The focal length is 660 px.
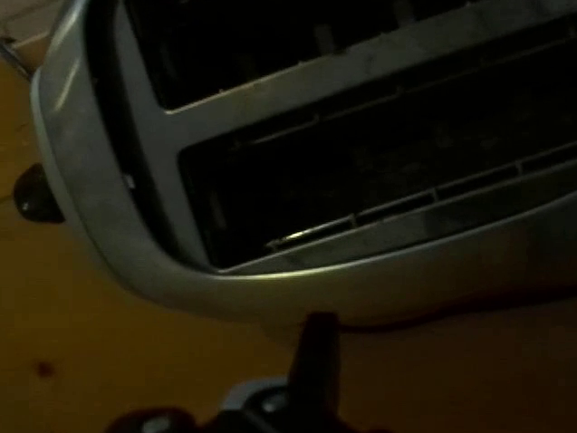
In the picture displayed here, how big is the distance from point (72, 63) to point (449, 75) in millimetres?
111

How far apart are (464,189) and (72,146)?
0.118 meters

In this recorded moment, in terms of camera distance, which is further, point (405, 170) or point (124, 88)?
point (405, 170)

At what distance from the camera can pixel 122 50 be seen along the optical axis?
21.1cm

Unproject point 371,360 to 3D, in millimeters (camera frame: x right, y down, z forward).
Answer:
(47, 81, 370)

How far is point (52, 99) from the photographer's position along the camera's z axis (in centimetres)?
21.5

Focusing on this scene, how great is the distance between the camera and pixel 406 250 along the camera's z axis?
190 mm

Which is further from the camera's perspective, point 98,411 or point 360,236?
point 98,411

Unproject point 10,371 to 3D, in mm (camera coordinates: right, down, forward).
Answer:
(-168, 96, 437)

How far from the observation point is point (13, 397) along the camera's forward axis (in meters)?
0.437

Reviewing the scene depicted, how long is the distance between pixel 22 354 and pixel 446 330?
0.851 ft

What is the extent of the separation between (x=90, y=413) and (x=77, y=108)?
0.875ft

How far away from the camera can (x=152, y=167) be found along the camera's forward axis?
0.212 metres

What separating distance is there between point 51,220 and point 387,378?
20.2 centimetres

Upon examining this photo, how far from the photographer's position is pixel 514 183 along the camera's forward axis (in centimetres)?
18.4

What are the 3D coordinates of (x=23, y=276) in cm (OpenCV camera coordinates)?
(-15.7, 3.7, 43.2)

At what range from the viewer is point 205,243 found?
21.1 centimetres

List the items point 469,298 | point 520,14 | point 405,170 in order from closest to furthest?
point 520,14 < point 405,170 < point 469,298

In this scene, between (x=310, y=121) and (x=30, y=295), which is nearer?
(x=310, y=121)

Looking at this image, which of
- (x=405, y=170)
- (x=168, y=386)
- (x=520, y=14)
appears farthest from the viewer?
(x=168, y=386)

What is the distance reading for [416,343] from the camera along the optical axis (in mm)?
362

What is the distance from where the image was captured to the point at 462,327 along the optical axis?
1.164 feet

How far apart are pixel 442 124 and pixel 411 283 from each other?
0.280 feet
